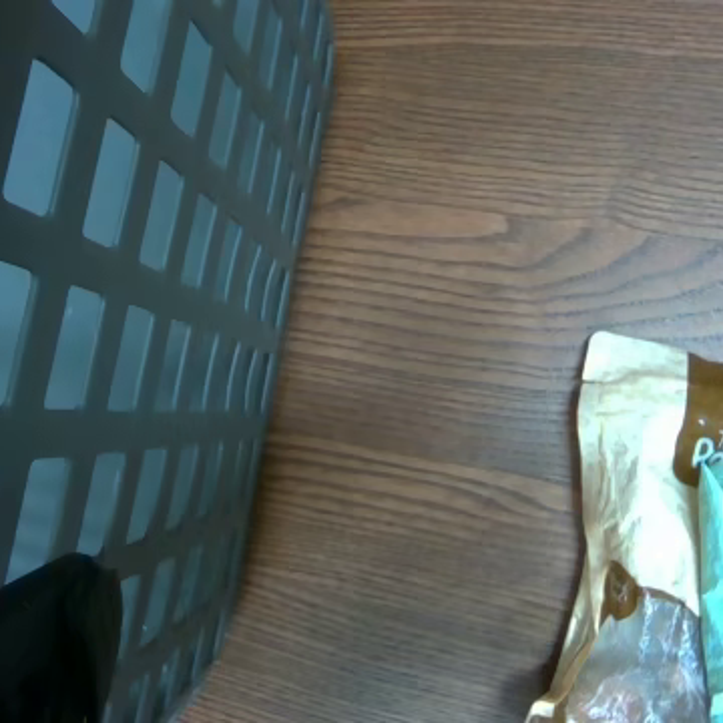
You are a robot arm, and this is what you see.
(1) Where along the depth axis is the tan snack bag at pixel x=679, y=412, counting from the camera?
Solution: Depth: 272mm.
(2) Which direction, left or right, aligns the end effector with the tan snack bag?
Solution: Pretty sure it's right.
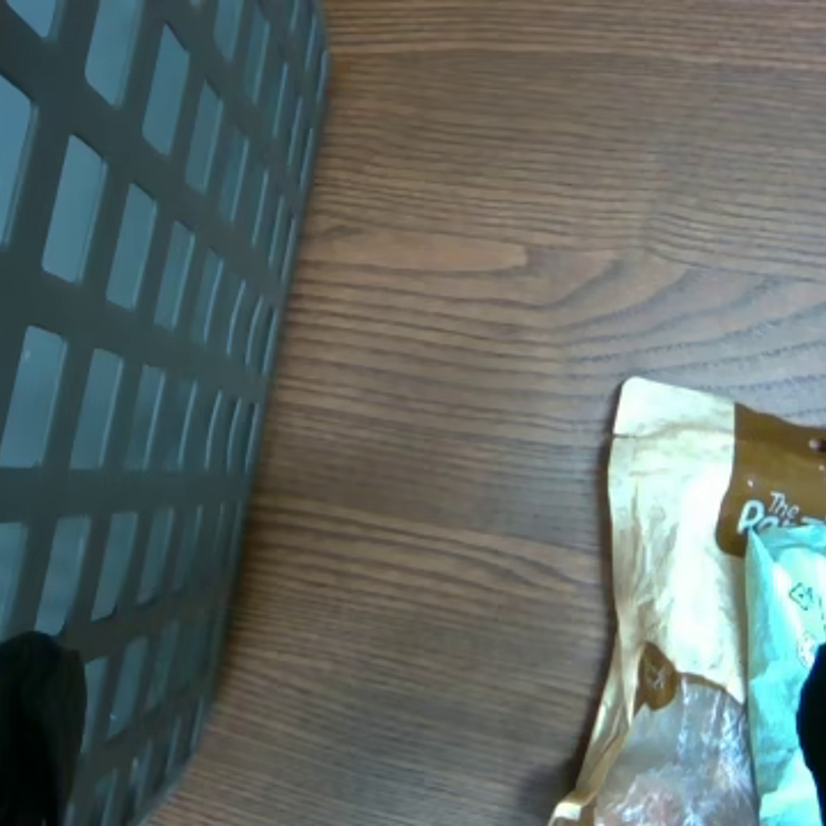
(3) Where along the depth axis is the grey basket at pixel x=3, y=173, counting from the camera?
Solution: Depth: 120mm.
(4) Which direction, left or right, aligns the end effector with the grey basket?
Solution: Pretty sure it's left.
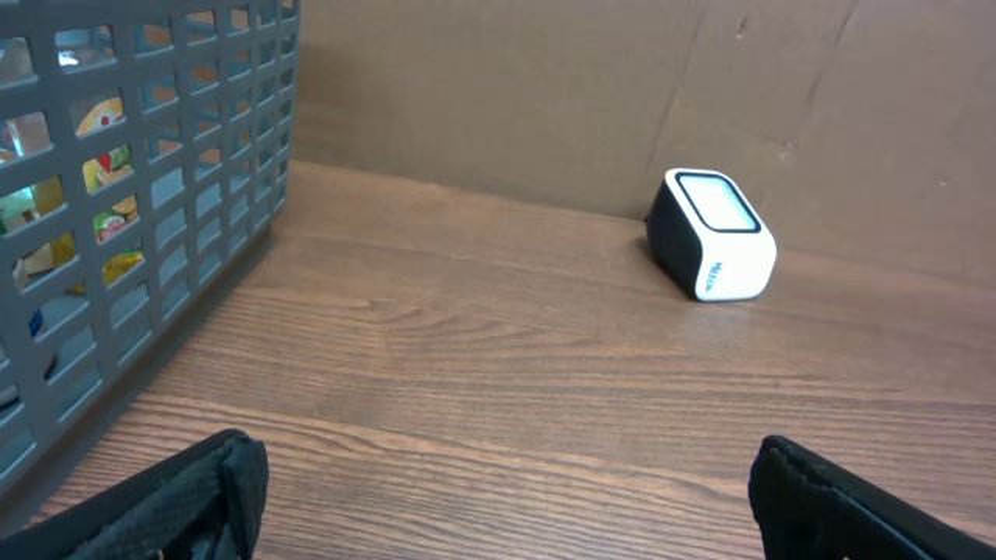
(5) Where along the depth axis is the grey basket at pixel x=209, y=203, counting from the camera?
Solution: Depth: 297mm.
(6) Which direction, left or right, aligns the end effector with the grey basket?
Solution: Pretty sure it's left.
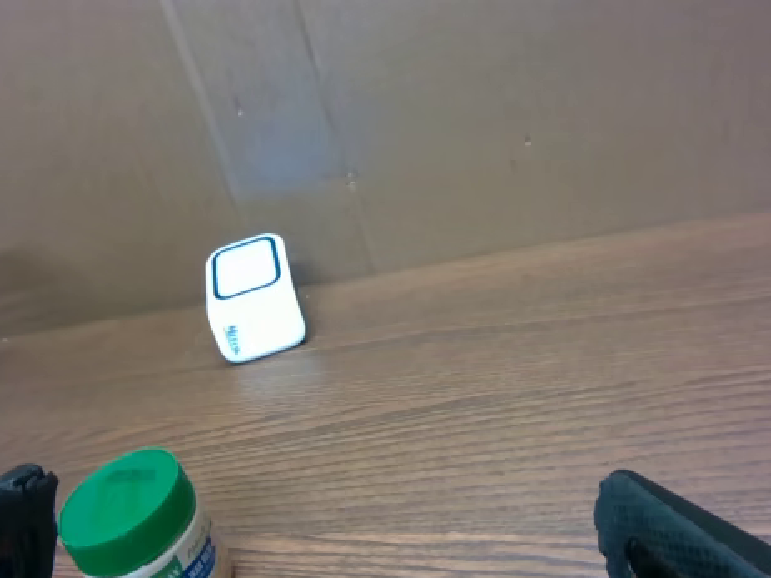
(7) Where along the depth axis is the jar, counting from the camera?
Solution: Depth: 256mm.
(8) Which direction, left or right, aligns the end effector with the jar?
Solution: Pretty sure it's left.
